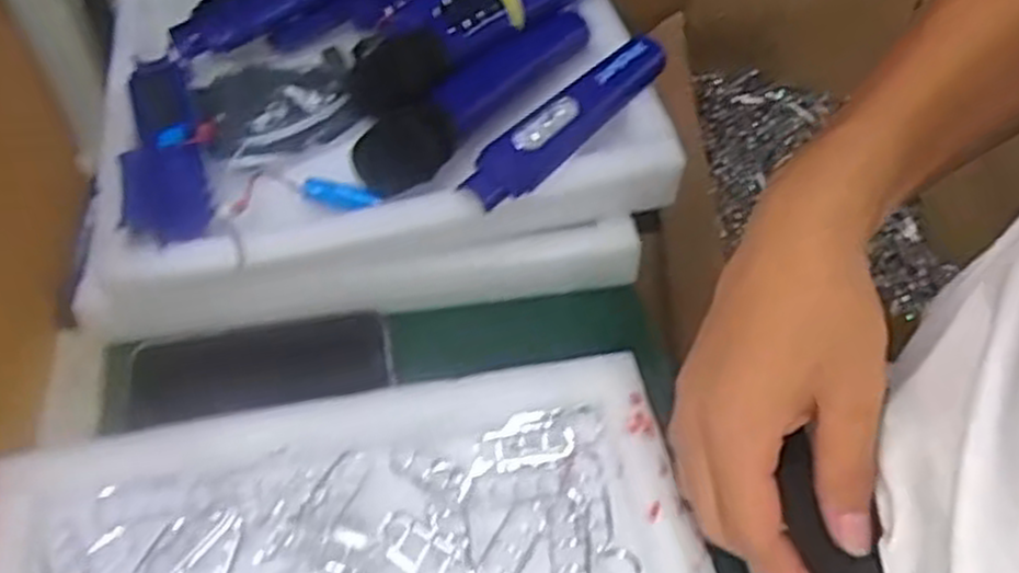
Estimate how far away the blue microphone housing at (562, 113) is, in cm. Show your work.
Edge pixels: (472, 195), (663, 51)
Actual size ≈ 14.6 cm
Apparent size = √((663 − 472)² + (195 − 51)²) = 239 px
Focal length ≈ 860 px
Distance = focal length × actual size ÷ apparent size = 860 × 14.6 ÷ 239 = 52.5 cm
